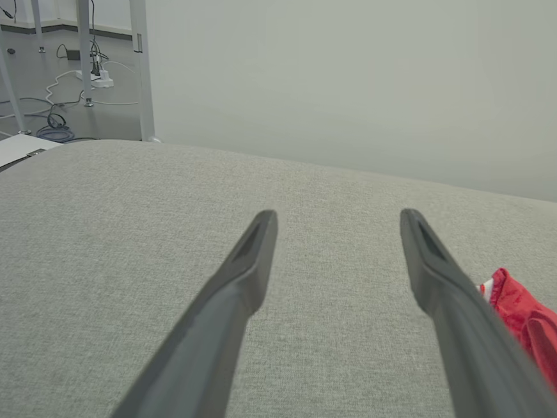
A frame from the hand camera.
> How much distance separates the camera from pixel 124,353? Measure in meters. Digits only.
0.214
> Please tell me the depth of pixel 229,48 as seen from the camera. Measure in meters. Digits only.
0.611
> Depth to pixel 30,25, please. Measure in meters. Digits only.
2.202
